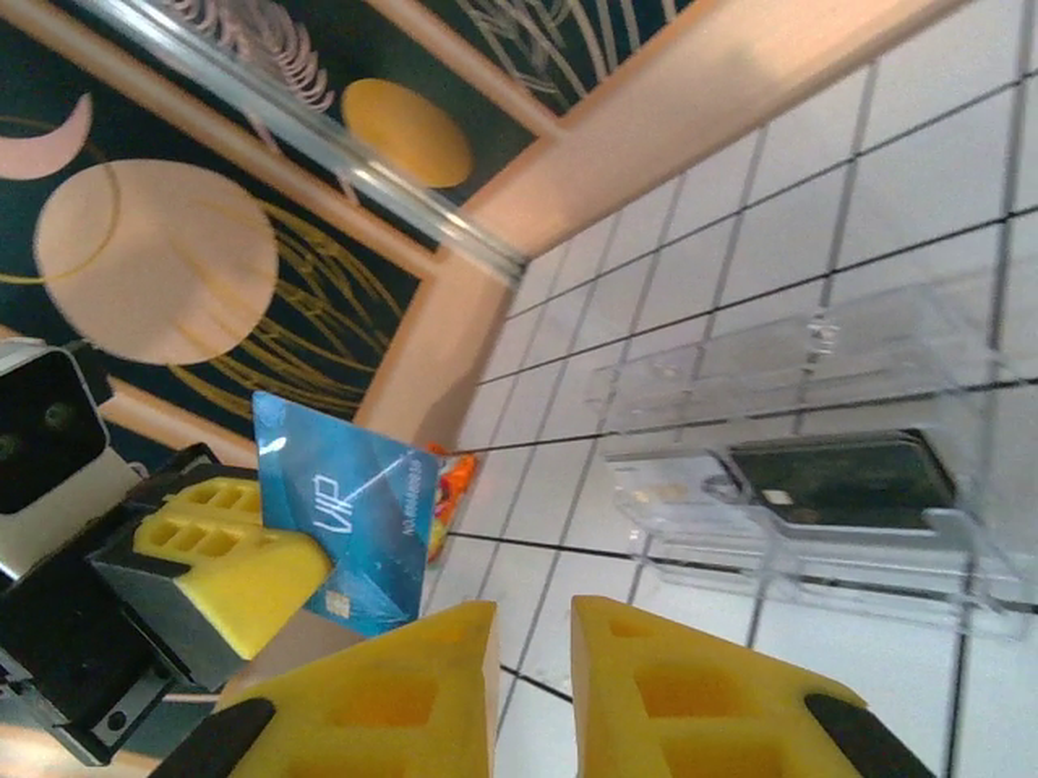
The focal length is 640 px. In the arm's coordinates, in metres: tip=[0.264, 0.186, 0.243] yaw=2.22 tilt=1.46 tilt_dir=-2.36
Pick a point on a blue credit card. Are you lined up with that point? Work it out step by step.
Blue credit card: at (344, 485)
Going straight down, the gripper lands: below the image
Error right in the image ≈ -0.060 m
Error up in the image ≈ 0.070 m
Image right, in the arm's axes = (cos(yaw), sin(yaw)) = (cos(2.22), sin(2.22)) = (-0.605, 0.797)
Image up, in the arm's axes = (-sin(yaw), cos(yaw)) = (-0.797, -0.605)
Move = error right × image right + error up × image up = -0.060 × (-0.605, 0.797) + 0.070 × (-0.797, -0.605) = (-0.019, -0.090) m
New position = tip + move = (0.264, 0.186) + (-0.019, -0.090) = (0.245, 0.096) m
Distance to move = √((-0.019)² + (-0.090)²) = 0.092 m
Lined up (within 0.02 m)? 0.092 ≥ 0.02, so no
